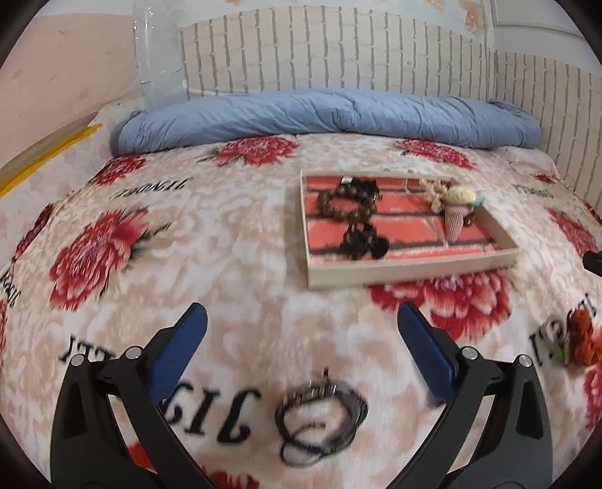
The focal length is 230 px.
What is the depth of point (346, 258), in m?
0.28
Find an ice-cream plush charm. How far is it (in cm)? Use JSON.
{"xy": [456, 201], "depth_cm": 32.4}
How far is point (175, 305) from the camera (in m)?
0.23
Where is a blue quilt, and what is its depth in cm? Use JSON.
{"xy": [456, 121], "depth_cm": 67.0}
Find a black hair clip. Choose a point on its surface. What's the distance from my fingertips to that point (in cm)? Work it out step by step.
Where the fingertips would meet: pixel (300, 300), depth: about 13.1 cm
Black hair clip: pixel (360, 238), depth: about 26.3 cm
Forward = object depth - fingertip depth = 26.3 - 13.1 = 13.2 cm
Right of the fingertips: about 6.9 cm
Down from the fingertips: about -3.6 cm
Distance = sqrt(forward^2 + right^2 + down^2) = sqrt(13.2^2 + 6.9^2 + (-3.6)^2) = 15.3 cm
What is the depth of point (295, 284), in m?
0.25
